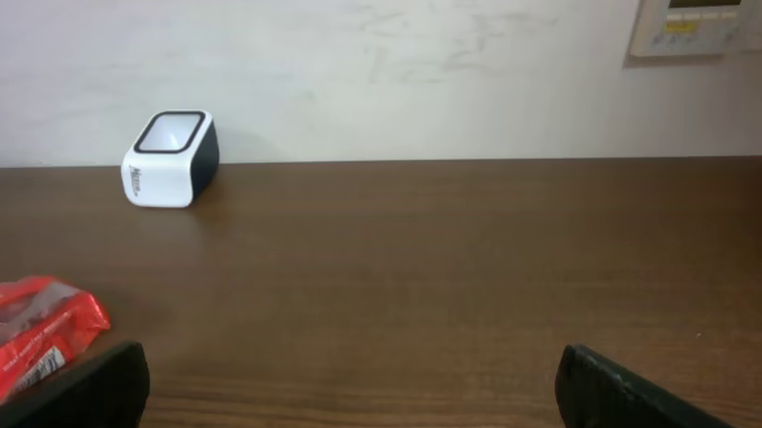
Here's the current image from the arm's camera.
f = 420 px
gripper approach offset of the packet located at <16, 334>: 15.0 centimeters
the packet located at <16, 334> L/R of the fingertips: left
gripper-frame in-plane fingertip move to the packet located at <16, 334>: 22.8 centimeters to the left, then 12.5 centimeters down
